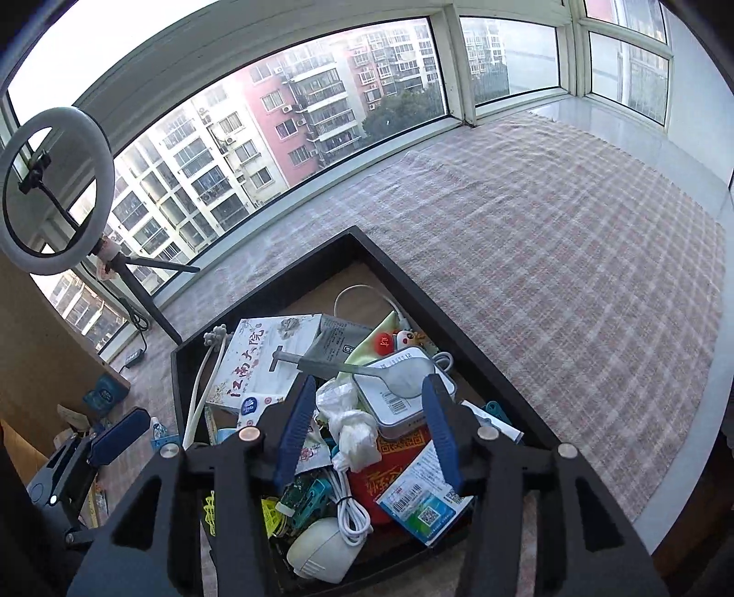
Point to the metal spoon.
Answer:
(399, 374)

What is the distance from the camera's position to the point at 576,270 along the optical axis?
28.6 cm

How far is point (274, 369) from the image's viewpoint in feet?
0.877

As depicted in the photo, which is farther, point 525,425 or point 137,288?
point 137,288

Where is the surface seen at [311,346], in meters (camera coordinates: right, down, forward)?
(-0.056, 0.040, 0.272)

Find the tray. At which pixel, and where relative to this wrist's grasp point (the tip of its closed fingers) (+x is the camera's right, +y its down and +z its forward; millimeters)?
[349,234], offset (-26, -129, 232)

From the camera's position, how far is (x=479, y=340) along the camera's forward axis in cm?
27.8

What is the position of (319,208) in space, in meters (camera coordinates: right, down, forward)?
(-0.091, -0.183, 0.504)

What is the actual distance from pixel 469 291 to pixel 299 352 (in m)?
0.201

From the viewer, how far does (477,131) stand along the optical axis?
1.810 feet

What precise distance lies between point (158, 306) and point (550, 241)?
2.327ft

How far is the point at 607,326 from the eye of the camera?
0.767 feet

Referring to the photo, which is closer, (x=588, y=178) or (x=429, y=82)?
(x=588, y=178)

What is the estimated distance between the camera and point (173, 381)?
0.299m

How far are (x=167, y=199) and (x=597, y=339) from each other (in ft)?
2.275

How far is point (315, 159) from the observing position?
518 millimetres

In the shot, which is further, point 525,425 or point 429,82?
point 429,82

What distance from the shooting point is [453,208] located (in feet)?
1.333

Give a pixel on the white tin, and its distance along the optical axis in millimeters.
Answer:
(413, 413), 193 millimeters

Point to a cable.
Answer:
(349, 505)

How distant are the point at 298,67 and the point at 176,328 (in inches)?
21.06
